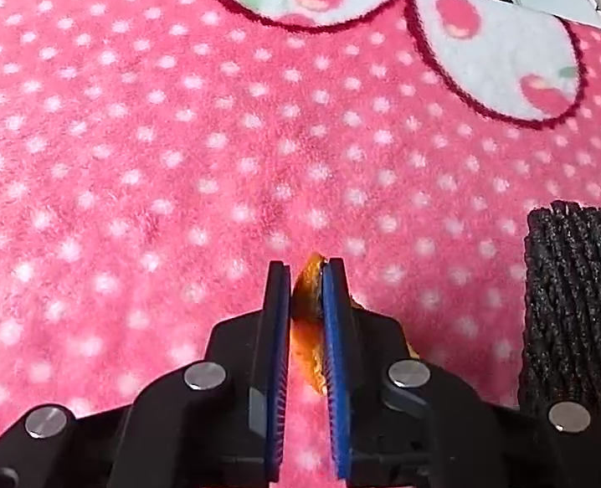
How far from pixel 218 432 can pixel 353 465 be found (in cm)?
2.1

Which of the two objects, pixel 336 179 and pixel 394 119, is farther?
pixel 394 119

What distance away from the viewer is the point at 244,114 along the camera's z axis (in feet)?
0.658

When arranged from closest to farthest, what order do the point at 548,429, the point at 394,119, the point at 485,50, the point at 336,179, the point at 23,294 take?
1. the point at 548,429
2. the point at 23,294
3. the point at 336,179
4. the point at 394,119
5. the point at 485,50

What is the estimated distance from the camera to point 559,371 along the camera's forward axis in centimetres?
14.0

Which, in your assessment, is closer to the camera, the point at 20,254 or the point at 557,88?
the point at 20,254

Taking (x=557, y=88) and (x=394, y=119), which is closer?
(x=394, y=119)

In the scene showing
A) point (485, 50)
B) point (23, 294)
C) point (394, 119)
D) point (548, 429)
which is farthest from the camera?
point (485, 50)

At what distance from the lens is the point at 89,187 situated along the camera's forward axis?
172 millimetres

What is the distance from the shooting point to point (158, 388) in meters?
0.080

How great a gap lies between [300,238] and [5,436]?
12.6 cm

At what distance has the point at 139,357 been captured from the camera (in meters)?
0.149

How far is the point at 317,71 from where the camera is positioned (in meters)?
0.221

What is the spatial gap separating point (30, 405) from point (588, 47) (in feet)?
1.110

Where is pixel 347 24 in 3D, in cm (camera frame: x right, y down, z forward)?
(2.3, -10.7, 23.6)

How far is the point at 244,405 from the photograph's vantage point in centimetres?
8.2

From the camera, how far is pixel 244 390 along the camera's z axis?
0.085m

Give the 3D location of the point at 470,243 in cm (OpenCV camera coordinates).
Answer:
(6.5, 0.1, 19.3)

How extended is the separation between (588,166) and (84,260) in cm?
22.9

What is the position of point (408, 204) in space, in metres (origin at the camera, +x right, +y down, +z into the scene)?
(0.042, -0.015, 0.196)

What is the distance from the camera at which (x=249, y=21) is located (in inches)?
8.84

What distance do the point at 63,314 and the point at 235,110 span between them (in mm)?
104
